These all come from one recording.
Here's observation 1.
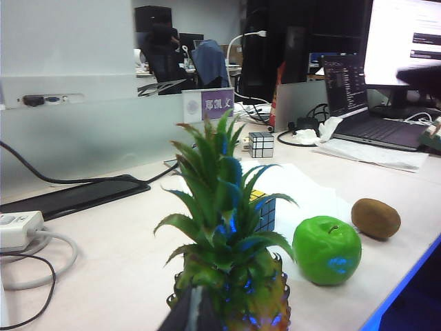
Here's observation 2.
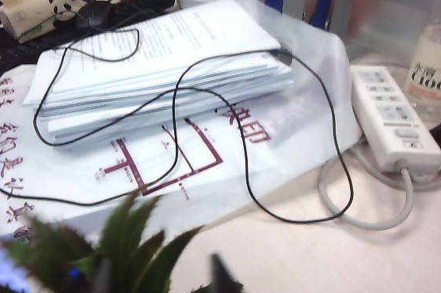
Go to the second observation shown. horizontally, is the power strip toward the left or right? Right.
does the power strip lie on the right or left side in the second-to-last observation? Left.
